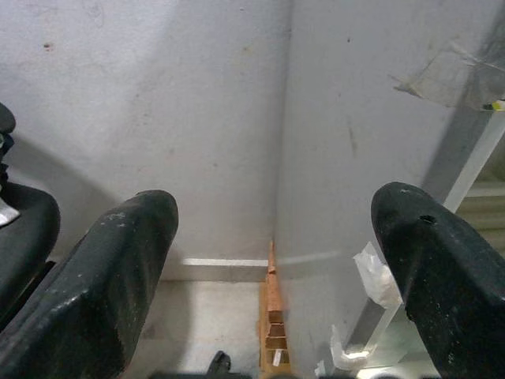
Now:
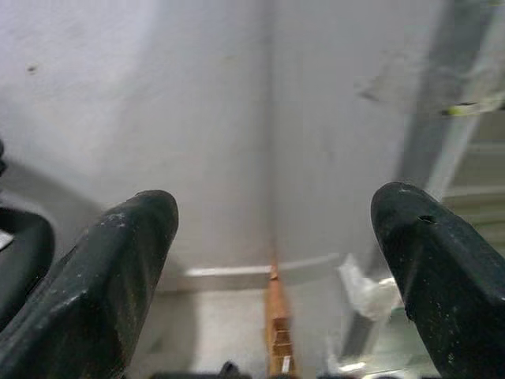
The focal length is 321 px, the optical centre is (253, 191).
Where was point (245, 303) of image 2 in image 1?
[239, 295]
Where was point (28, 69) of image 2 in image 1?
[44, 46]
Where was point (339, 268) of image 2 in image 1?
[353, 258]
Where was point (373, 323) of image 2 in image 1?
[385, 311]
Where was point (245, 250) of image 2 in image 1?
[244, 243]
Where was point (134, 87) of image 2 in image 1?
[148, 71]
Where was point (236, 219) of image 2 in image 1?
[238, 211]
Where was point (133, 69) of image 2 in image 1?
[149, 54]
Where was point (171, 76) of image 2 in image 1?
[186, 64]
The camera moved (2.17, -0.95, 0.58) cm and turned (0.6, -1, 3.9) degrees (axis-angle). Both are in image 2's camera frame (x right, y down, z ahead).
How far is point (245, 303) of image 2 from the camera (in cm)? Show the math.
Match in image 1: (239, 295)
Lens distortion: small
Without the rotation = (239, 295) rotated by (-0.6, 1, -3.9) degrees = (252, 299)
Disparity in x = 252 − 245 = 7 px, too small to triangulate
Estimated depth ≈ 90.1 cm
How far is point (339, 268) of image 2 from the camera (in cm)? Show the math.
Match in image 1: (353, 258)
Lens distortion: small
Without the rotation = (353, 258) rotated by (-0.6, 1, -3.9) degrees = (364, 255)
Disparity in x = 364 − 339 = 25 px
Pixels from centre = 364 − 253 = 111 px
Depth = (focal length × move right − pixels from centre × move ahead) / disparity = (321 × 2.17 − 111 × 0.58) / 25 = (696.57 − 64.38) / 25 = 632.19 / 25 = 25.3 cm
